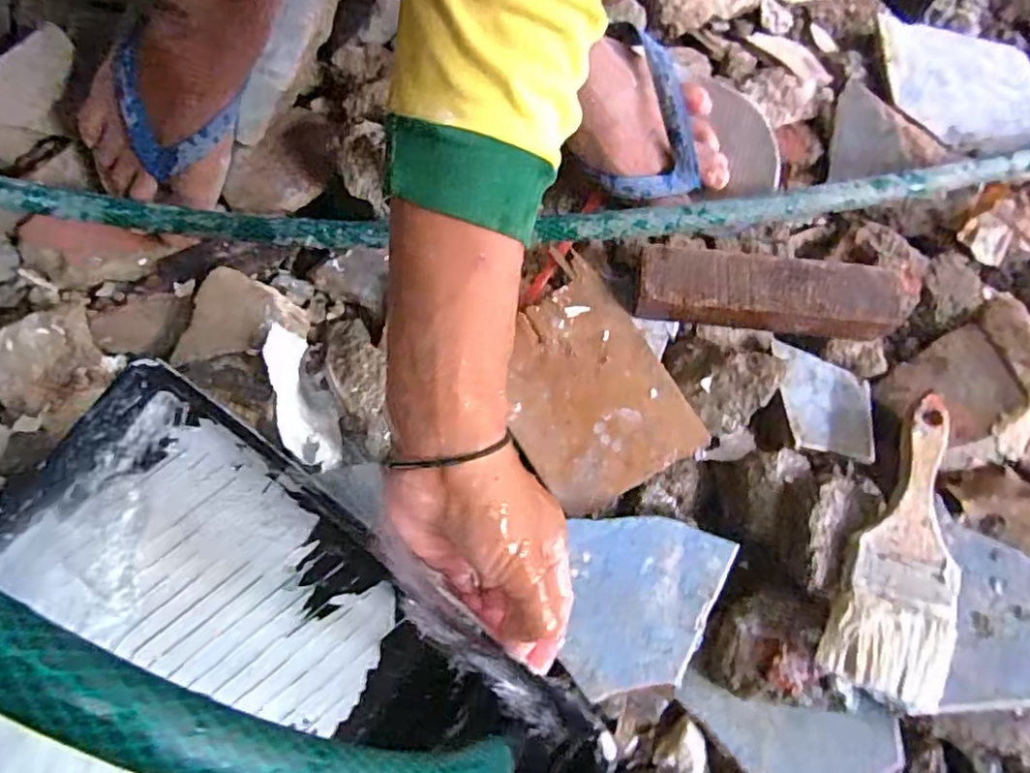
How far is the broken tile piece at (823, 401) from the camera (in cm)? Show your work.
Edges: (774, 339), (872, 462)
Real span parallel to the image plane ≈ 11.2 cm
Span in the image = √((872 − 774)² + (462 − 339)²) = 157 px
Focal length ≈ 630 px
Distance from the camera = focal length × real span / span in the image = 630 × 11.2 / 157 = 44.9 cm
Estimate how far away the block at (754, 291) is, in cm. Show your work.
Edges: (637, 281), (908, 308)
Real span parallel to the image plane ≈ 19.3 cm
Span in the image = √((908 − 637)² + (308 − 281)²) = 272 px
Distance from the camera = focal length × real span / span in the image = 630 × 19.3 / 272 = 44.7 cm
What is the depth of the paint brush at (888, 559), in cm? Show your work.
Edges: (943, 399), (845, 683)
Real span parallel to the image plane ≈ 18.6 cm
Span in the image = √((943 − 845)² + (683 − 399)²) = 300 px
Distance from the camera = focal length × real span / span in the image = 630 × 18.6 / 300 = 39.1 cm
